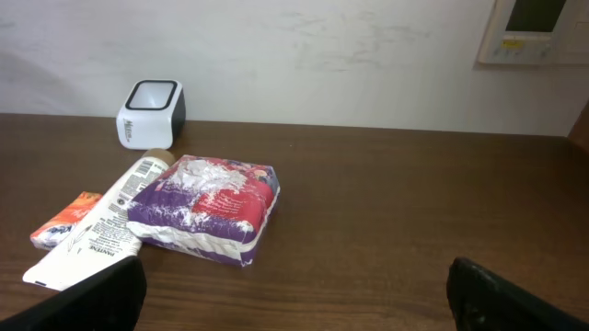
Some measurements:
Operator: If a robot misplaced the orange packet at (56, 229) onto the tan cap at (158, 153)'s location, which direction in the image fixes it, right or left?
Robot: left
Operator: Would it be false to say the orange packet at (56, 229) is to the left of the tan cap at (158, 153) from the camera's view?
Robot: no
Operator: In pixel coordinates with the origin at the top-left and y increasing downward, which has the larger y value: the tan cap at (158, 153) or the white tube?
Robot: the white tube
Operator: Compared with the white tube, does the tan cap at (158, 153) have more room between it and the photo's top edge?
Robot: no
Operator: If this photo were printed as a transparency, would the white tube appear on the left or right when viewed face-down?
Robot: right
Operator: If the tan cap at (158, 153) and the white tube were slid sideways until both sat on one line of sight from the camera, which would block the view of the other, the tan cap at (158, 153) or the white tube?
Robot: the white tube
